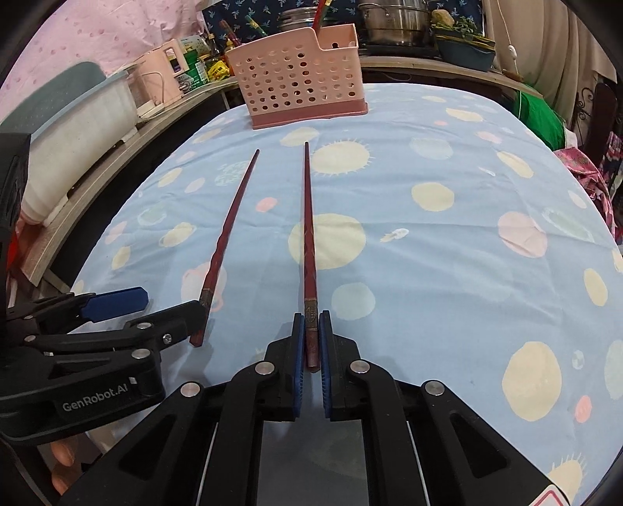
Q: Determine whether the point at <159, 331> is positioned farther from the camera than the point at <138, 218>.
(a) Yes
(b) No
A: b
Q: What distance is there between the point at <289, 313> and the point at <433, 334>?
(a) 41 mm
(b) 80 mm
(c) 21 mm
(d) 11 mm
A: b
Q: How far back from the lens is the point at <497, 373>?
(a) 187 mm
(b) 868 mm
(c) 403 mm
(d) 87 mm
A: d
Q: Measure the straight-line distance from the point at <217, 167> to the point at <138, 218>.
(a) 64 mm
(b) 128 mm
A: b
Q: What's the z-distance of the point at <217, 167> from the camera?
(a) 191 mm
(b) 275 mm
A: b
